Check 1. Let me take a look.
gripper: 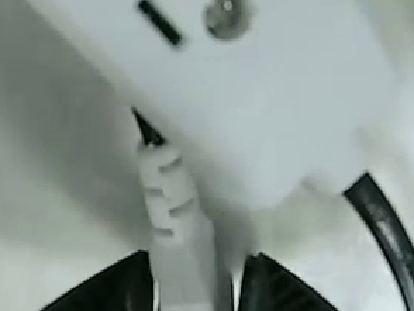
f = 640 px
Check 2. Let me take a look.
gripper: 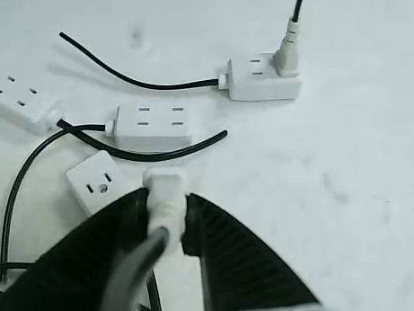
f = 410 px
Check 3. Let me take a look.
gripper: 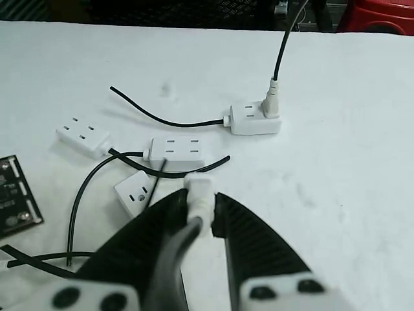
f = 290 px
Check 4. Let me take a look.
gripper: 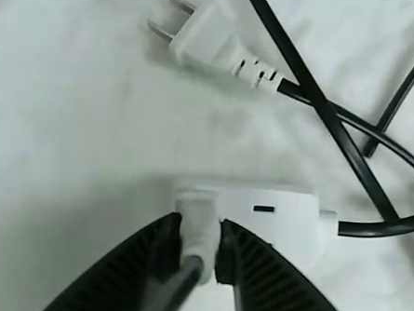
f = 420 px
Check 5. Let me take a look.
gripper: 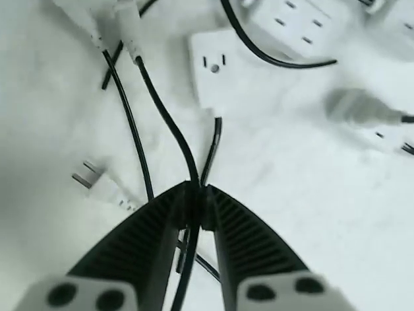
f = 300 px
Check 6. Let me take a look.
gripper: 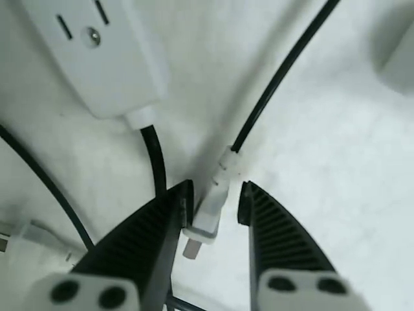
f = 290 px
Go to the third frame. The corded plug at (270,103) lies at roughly 27cm from the camera.
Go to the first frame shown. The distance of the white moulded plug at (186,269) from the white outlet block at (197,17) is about 5cm.
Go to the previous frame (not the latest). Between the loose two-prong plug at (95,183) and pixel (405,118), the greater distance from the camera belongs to the loose two-prong plug at (95,183).
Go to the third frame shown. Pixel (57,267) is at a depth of 22cm.
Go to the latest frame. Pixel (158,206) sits 11cm from the camera.
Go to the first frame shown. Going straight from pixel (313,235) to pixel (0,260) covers 6cm.
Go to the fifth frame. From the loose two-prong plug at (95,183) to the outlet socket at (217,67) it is 12cm.
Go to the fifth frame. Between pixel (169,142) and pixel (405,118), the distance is 15cm.
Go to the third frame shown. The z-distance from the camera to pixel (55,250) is 23cm.
